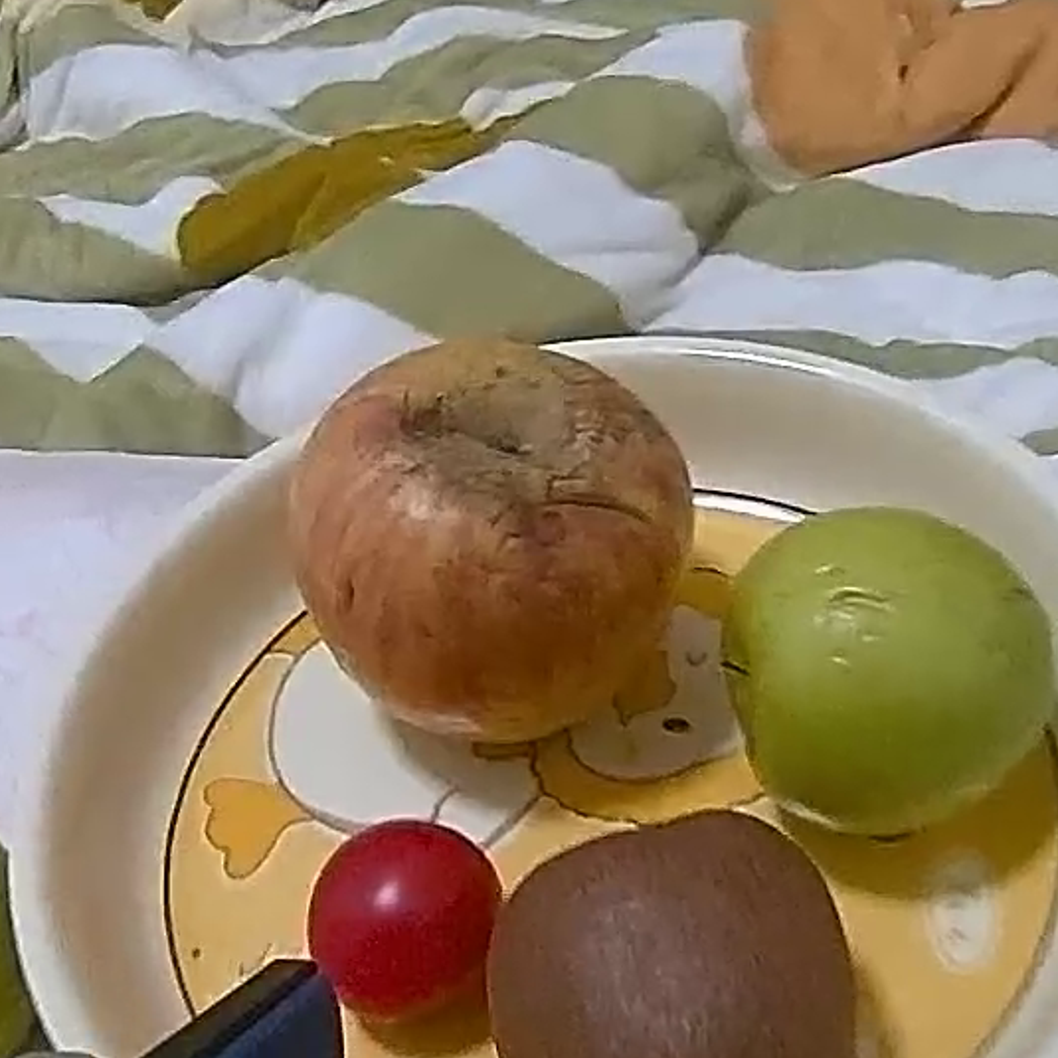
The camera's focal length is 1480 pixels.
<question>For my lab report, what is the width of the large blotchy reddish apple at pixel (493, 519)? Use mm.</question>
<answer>about 68 millimetres</answer>
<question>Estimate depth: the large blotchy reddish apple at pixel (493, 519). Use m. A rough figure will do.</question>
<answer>about 0.23 metres</answer>
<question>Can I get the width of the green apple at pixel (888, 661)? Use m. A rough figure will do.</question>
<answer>about 0.05 metres</answer>
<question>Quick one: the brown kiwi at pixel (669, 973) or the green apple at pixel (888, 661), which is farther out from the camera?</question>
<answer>the green apple</answer>
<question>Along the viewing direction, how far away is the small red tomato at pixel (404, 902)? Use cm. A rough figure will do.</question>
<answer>about 22 centimetres</answer>
